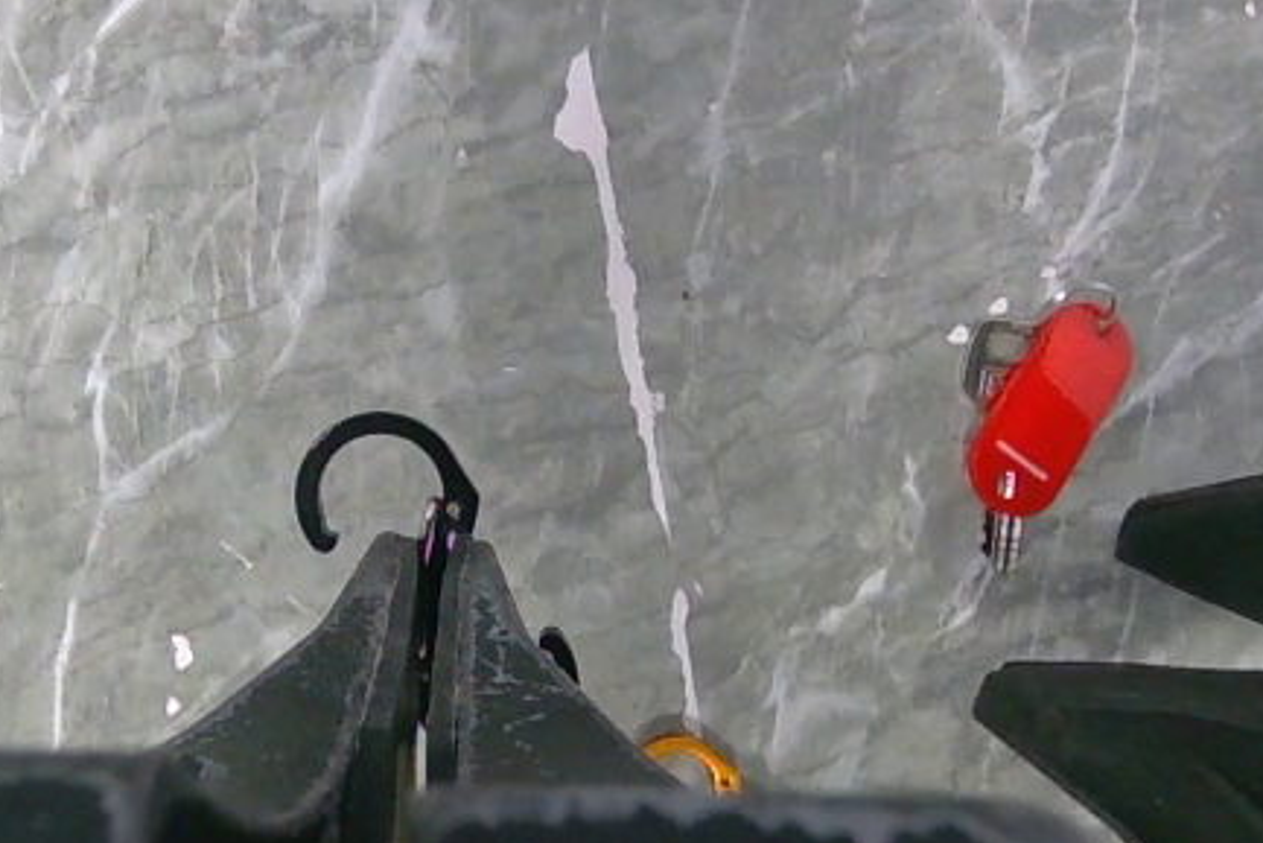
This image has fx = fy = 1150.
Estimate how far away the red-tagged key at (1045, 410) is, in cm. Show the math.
Physical size: about 5.0 cm
Edge pixels: (986, 504), (1110, 310)
Size in pixels = sqrt((1110 - 986)^2 + (504 - 310)^2) = 230 px
Distance from the camera = focal length * physical size / size in pixels = 1150 * 5.0 / 230 = 25.0 cm
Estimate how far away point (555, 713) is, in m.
0.087
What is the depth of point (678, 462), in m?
0.236
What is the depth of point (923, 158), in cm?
24.1
